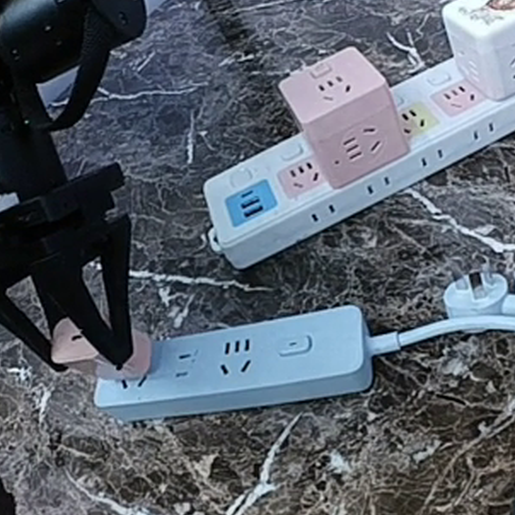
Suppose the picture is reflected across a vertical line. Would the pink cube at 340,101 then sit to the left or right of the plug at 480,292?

Right.

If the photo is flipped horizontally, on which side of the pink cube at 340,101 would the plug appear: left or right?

Left.

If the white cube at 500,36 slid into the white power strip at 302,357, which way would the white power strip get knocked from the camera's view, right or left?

Left.

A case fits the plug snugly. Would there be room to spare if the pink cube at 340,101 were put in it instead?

No.

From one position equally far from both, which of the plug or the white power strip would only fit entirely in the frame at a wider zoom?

The white power strip.

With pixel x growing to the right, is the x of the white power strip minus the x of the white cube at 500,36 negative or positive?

Negative.

